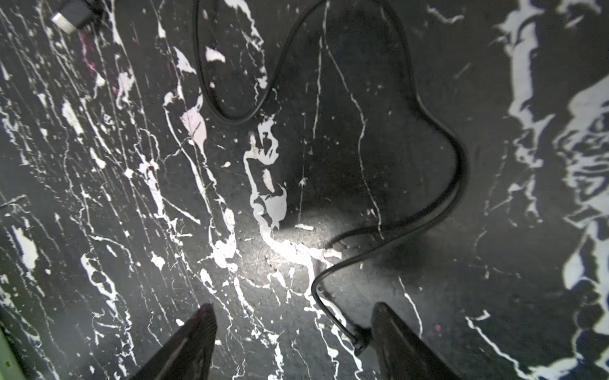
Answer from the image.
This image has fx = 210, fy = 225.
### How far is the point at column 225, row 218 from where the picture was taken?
It's 12.9 cm away.

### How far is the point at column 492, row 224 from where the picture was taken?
It's 9.5 cm away.

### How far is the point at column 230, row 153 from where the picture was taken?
It's 11.7 cm away.

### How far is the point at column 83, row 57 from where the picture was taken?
It's 12.3 cm away.

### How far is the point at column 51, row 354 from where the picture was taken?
It's 22.9 cm away.

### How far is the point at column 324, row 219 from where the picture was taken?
It's 11.4 cm away.

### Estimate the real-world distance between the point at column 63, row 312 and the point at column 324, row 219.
It's about 26.6 cm.

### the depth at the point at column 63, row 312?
Approximately 20.0 cm.

